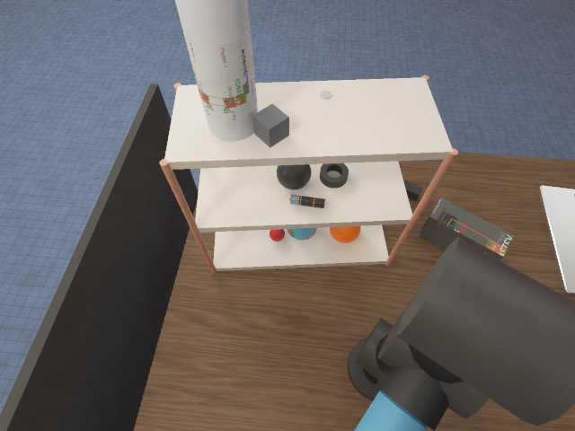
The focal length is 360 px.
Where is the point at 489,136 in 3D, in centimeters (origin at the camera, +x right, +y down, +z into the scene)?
(106.9, -42.1, 188.6)

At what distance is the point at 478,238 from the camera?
2.525 ft

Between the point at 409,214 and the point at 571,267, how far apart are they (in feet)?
1.532

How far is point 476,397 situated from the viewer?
0.339 metres

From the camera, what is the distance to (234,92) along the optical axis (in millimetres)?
445

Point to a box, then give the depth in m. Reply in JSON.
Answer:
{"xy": [464, 228], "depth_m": 0.782}

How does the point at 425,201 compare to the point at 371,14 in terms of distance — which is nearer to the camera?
the point at 425,201

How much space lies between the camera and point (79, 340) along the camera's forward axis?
0.684 m

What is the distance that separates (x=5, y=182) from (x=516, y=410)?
2158 mm

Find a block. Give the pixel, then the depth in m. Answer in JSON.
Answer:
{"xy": [412, 190], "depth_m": 0.912}

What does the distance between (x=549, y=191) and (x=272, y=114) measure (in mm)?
834

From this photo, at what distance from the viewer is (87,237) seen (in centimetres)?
69.4

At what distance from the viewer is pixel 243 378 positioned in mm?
710

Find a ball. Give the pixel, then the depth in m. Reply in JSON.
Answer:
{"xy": [294, 176], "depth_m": 0.649}

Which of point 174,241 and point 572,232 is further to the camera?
point 174,241

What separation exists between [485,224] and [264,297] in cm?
51.7

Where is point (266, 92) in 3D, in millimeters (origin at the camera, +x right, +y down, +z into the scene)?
(-34, -198, 571)

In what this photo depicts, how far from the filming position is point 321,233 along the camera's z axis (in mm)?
863

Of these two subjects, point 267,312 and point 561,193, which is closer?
point 267,312

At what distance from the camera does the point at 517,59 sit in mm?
2223
